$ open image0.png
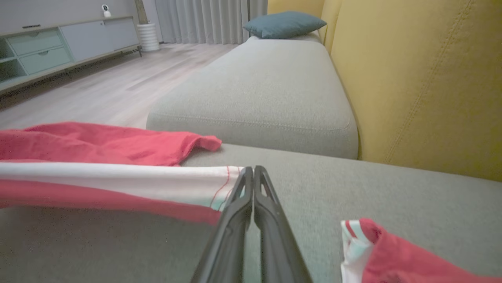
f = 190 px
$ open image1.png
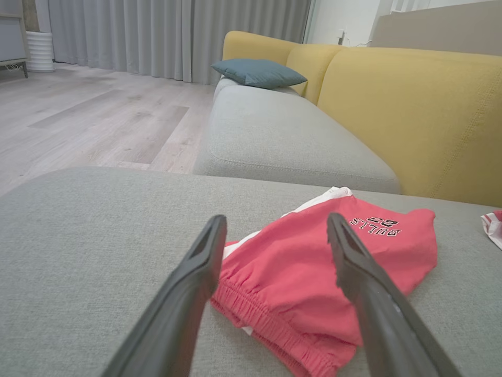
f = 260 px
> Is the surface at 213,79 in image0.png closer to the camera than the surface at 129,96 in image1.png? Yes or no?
Yes.
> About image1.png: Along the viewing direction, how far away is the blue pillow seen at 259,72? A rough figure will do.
161 centimeters.
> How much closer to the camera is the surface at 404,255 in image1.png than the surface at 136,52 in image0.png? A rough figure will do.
259 centimeters.
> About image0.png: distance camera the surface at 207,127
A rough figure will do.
47 centimeters.
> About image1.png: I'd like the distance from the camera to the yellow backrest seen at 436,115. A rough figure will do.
63 centimeters.
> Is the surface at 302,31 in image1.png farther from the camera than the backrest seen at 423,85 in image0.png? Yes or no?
Yes.
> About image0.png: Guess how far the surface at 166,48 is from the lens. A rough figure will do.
312 centimeters.
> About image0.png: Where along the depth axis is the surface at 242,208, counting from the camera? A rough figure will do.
8 centimeters.
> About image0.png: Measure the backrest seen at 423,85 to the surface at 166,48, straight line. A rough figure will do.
367 centimeters.
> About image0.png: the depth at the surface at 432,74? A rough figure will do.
28 centimeters.
